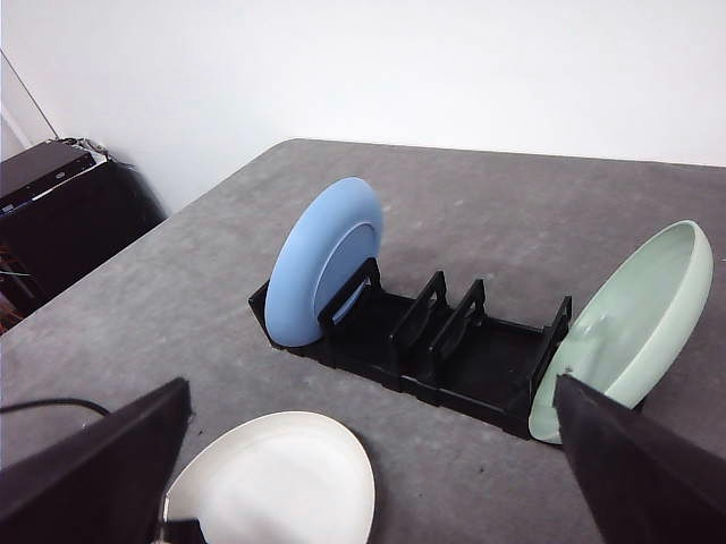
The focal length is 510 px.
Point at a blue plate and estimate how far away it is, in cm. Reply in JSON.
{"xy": [334, 237], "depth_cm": 49.6}
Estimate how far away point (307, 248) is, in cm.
47.7
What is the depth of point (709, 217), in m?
0.607
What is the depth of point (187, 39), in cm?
114.7
